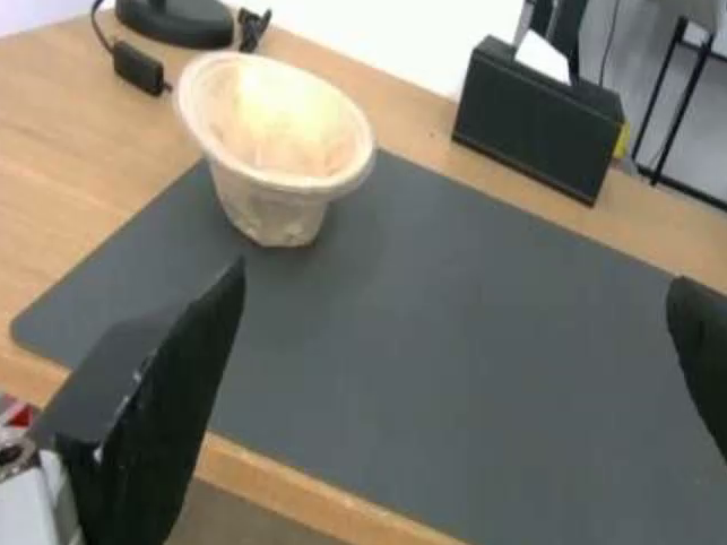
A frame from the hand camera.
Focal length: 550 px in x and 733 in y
<question>longest dimension the black tissue box</question>
<answer>7.4 inches</answer>
<question>What depth would a depth sensor at the camera report for the black tissue box?</question>
<answer>26.0 inches</answer>
<question>Please tell me the depth of the beige bowl as seen from the camera.</question>
<answer>19.1 inches</answer>
